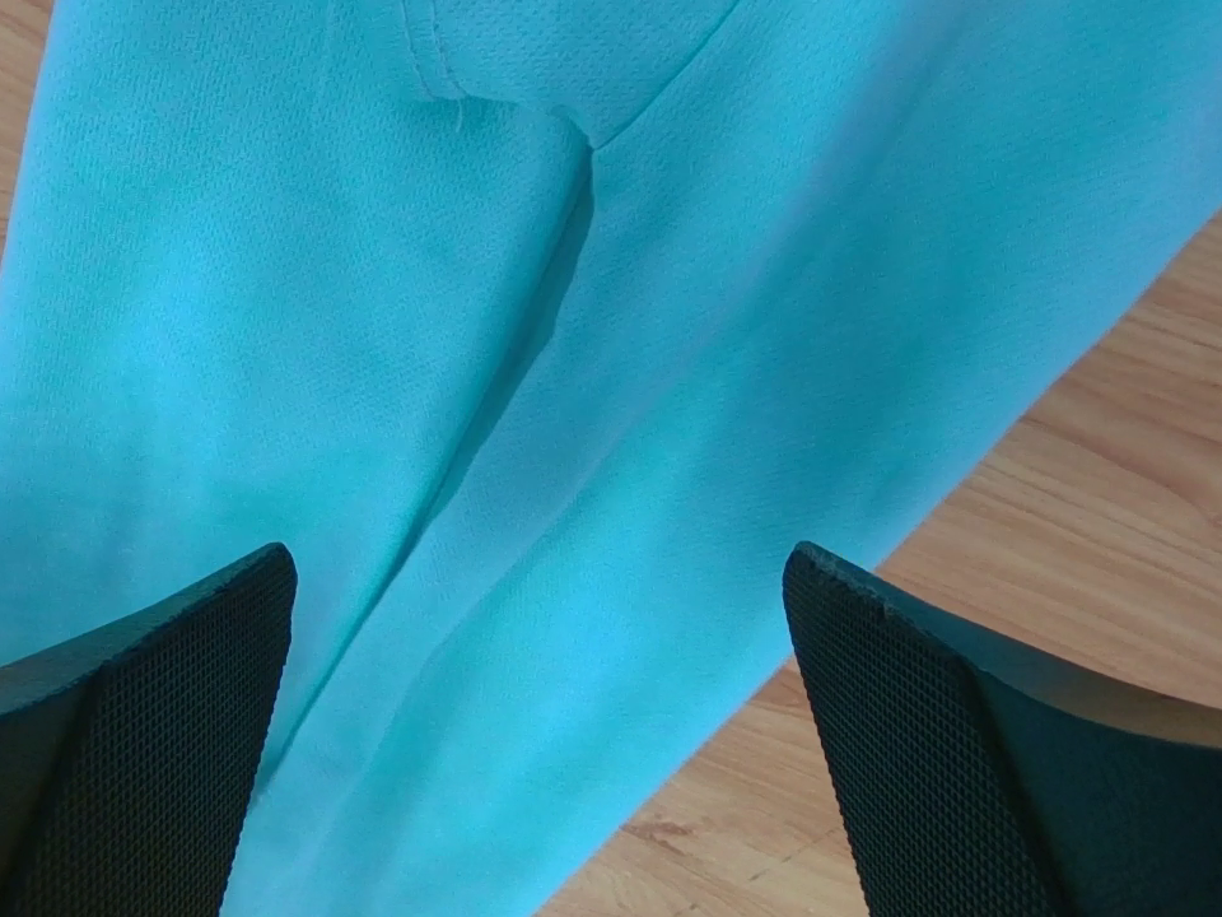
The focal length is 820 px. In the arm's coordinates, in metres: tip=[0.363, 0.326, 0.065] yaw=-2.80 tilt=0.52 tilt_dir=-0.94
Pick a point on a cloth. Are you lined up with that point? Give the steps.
Cloth: at (537, 301)
Going straight down, the gripper lands at: (573, 466)
Gap right in the picture ≈ -0.007 m
Gap up in the picture ≈ 0.037 m
Picture right, in the arm's axes = (cos(yaw), sin(yaw)) = (cos(-2.80), sin(-2.80)) = (-0.942, -0.335)
Picture up, in the arm's axes = (-sin(yaw), cos(yaw)) = (0.335, -0.942)
Move = gap right * picture right + gap up * picture up = -0.007 * (-0.942, -0.335) + 0.037 * (0.335, -0.942) = (0.019, -0.033) m
New position = tip + move = (0.363, 0.326) + (0.019, -0.033) = (0.382, 0.293) m
Distance to move = sqrt(0.019^2 + (-0.033)^2) = 0.038 m
Lined up (within 0.02 m)? 0.038 >= 0.02, so no
